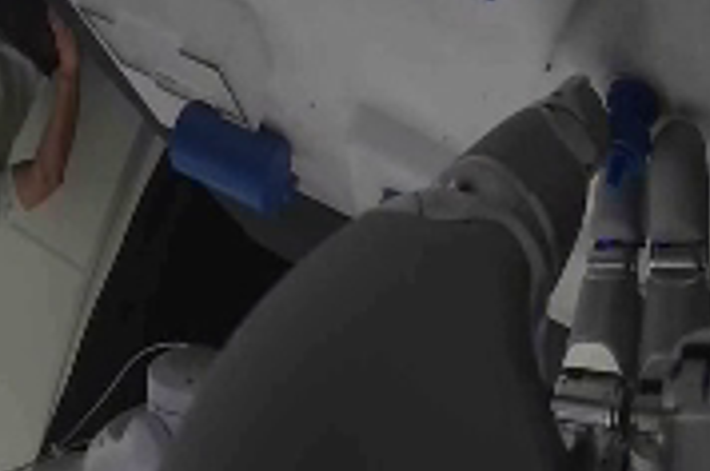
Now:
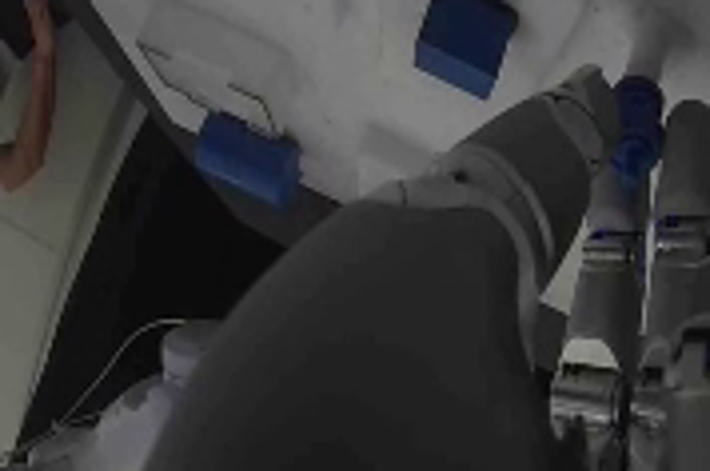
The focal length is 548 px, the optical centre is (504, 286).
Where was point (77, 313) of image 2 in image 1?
[100, 333]
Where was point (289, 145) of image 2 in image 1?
[274, 140]
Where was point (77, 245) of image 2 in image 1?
[101, 264]
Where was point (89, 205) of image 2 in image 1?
[113, 224]
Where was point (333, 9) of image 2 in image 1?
out of view
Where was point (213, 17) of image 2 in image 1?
out of view
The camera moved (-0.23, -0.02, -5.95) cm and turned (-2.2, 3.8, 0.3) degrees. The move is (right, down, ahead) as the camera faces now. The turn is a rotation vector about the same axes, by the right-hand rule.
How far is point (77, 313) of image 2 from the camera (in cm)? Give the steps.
Same point in image 1: (100, 333)
Lens distortion: too large to triangulate
Estimated depth ~ 119.5 cm
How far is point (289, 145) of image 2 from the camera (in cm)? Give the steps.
Same point in image 1: (274, 140)
Lens distortion: too large to triangulate
Estimated depth ~ 29.1 cm
